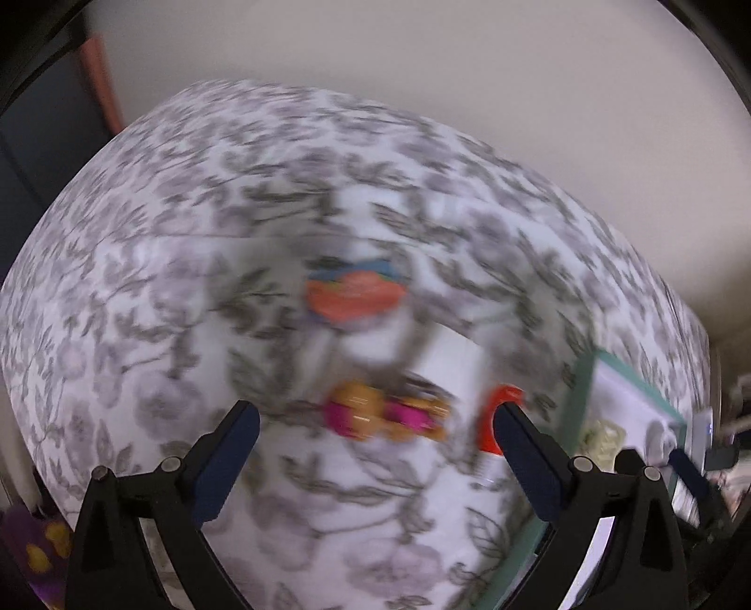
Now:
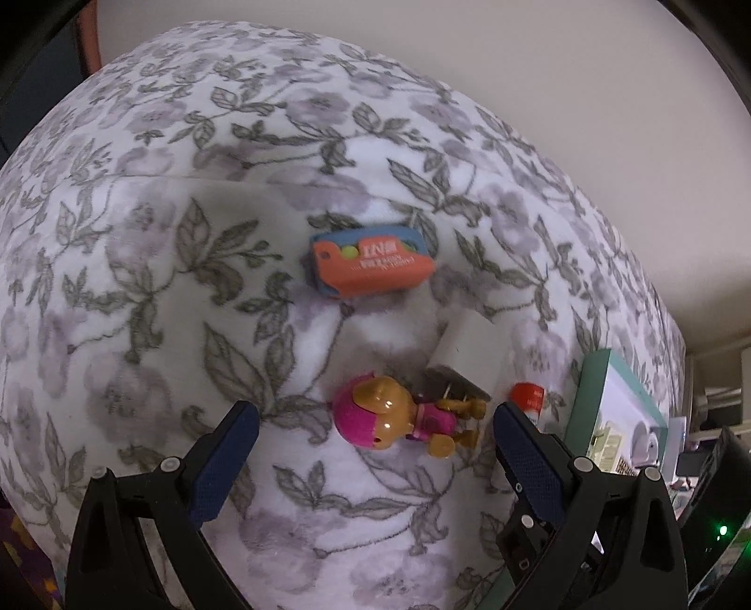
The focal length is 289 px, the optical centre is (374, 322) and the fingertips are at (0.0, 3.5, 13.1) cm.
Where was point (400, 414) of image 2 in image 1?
[372, 412]
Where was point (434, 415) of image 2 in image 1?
[401, 412]
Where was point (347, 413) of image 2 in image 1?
[334, 413]
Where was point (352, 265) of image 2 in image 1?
[337, 297]
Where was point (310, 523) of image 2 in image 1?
[309, 506]
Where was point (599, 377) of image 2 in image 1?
[586, 377]
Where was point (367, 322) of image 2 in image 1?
[352, 341]
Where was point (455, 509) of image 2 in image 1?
[440, 503]
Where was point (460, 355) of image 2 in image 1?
[430, 364]
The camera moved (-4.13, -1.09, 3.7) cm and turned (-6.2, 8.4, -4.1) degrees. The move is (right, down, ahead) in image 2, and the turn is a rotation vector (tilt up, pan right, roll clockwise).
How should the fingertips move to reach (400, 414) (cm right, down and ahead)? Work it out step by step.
Same point in image 1: (372, 412)
Lens distortion: small
Without the rotation = (372, 412) rotated by (6.2, -8.4, 4.1) degrees = (325, 378)
Parallax in x = 325 - 400 = -75 px
Pixels from centre = 325 - 374 = -49 px
Depth = (focal length · move right - pixels from centre · move ahead) / parallax = (289 · (-4.13) - (-49) · 3.7) / (-75) = (-1193.57 - (-181.3)) / (-75) = -1012.27 / (-75) = 13.5 cm
Right of the camera ≈ 1.3 cm
Down from the camera ≈ 4.5 cm
Offset = (right, down, depth) - fingertips = (1.3, 4.5, 13.5) - (0.0, 3.5, 13.1) = (1.3, 1.0, 0.4) cm
Between the fingers? maybe
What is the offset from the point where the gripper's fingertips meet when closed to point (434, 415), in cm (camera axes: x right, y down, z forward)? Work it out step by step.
Same point in image 1: (401, 412)
Lens distortion: small
Without the rotation = (401, 412) rotated by (6.2, -8.4, 4.1) degrees = (353, 379)
Parallax in x = 353 - 434 = -81 px
Pixels from centre = 353 - 374 = -21 px
Depth = (focal length · move right - pixels from centre · move ahead) / parallax = (289 · (-4.13) - (-21) · 3.7) / (-81) = (-1193.57 - (-77.7)) / (-81) = -1115.87 / (-81) = 13.8 cm
Right of the camera ≈ 3.0 cm
Down from the camera ≈ 4.7 cm
Offset = (right, down, depth) - fingertips = (3.0, 4.7, 13.8) - (0.0, 3.5, 13.1) = (3.0, 1.2, 0.7) cm
Between the fingers? maybe
